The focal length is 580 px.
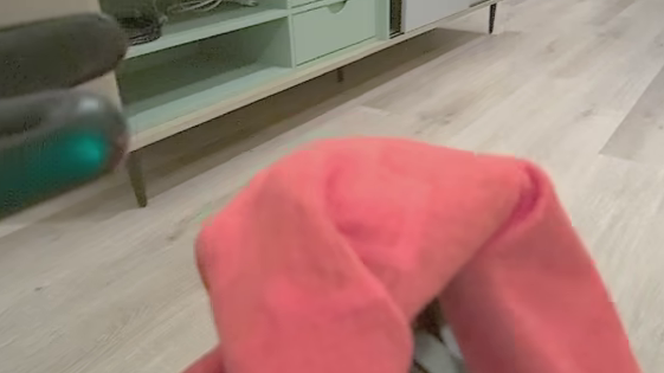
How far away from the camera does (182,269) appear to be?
1137 mm

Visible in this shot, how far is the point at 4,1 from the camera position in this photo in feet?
3.868

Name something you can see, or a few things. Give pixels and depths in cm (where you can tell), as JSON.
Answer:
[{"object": "clothing", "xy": [340, 265]}, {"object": "low TV cabinet", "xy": [270, 7], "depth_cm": 155.2}]

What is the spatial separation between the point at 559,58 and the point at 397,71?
676mm

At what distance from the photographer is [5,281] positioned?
3.735ft

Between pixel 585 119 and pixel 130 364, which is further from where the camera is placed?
pixel 585 119

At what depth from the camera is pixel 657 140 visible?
5.207 feet

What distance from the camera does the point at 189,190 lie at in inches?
56.42

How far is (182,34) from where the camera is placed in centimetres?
130.9

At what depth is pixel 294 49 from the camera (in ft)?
5.259

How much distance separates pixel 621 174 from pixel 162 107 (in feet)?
3.645

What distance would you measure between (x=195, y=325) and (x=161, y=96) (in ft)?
2.181

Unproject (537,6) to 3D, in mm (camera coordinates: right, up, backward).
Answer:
(1173, 1020, -3264)

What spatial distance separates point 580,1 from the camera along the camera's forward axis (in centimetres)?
337.2

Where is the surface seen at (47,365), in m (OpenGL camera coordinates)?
(-0.432, -0.273, -0.936)

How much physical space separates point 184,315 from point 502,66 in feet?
5.481

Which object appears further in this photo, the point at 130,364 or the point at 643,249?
the point at 643,249
